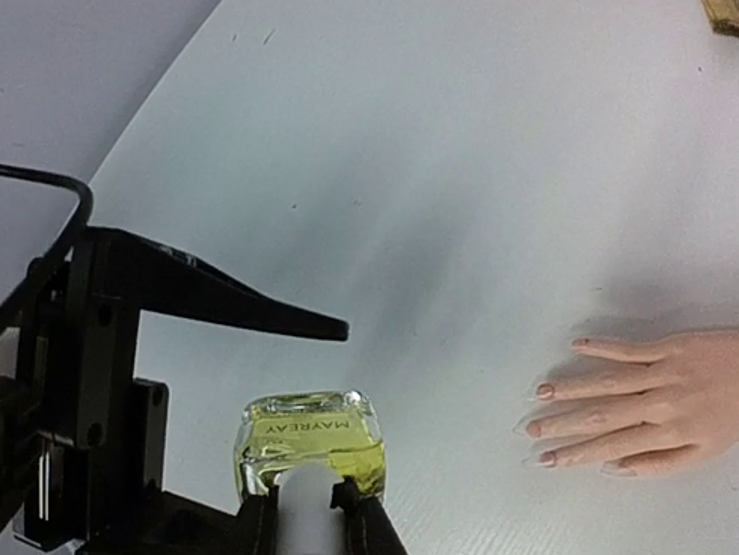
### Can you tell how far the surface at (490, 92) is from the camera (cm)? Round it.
roughly 44 centimeters

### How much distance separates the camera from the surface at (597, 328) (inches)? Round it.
roughly 14 inches

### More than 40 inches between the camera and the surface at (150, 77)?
nope

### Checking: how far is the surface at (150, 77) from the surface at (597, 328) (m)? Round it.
roughly 0.65 meters

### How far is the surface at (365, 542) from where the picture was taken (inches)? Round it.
roughly 3 inches

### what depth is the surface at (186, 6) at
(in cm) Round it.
roughly 65 centimeters

